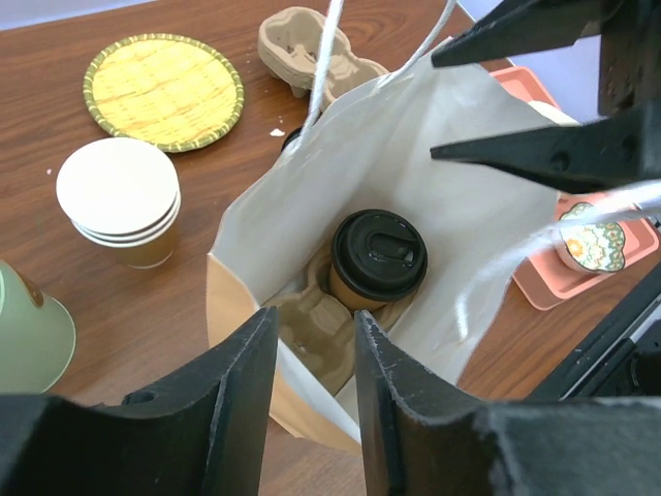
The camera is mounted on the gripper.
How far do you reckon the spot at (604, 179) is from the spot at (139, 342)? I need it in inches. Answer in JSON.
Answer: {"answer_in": 15.4}
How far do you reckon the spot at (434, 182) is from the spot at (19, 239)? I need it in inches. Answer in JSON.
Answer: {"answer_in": 15.9}
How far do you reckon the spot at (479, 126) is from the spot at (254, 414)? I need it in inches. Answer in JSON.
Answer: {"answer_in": 9.4}
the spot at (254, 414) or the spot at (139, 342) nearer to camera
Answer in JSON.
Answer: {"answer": "spot at (254, 414)"}
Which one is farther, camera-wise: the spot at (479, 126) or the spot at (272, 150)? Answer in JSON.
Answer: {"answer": "spot at (272, 150)"}
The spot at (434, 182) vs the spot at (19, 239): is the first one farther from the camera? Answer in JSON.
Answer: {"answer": false}
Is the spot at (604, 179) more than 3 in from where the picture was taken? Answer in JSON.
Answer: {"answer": true}
